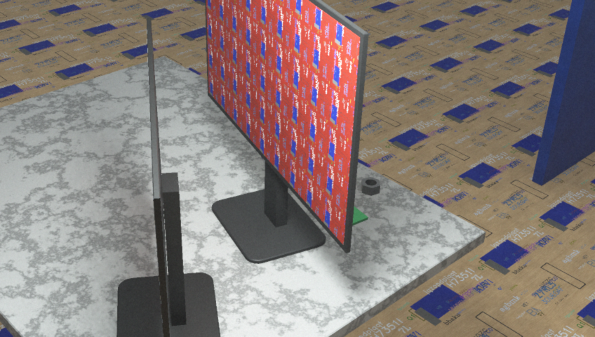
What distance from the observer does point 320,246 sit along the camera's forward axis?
1.57 m

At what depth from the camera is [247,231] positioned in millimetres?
1591

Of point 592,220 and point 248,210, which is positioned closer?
point 248,210

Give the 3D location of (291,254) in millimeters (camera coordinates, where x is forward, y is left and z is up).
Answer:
(1544, 11, -165)

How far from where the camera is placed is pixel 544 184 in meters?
3.13

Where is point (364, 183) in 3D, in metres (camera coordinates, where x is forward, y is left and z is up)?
(1.733, -0.144, -0.032)

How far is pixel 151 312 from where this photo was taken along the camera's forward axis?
138.5cm

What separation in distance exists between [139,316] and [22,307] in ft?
0.69

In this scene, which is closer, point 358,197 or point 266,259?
point 266,259

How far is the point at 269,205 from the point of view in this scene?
160.8cm

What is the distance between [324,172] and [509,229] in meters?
1.71

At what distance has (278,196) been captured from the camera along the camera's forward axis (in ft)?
5.14

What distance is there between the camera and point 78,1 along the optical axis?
4.62 m

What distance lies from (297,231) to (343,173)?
1.190 ft

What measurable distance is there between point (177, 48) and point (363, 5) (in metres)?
1.22

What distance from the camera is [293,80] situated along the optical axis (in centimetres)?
135.4

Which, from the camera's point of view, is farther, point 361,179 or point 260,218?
point 361,179
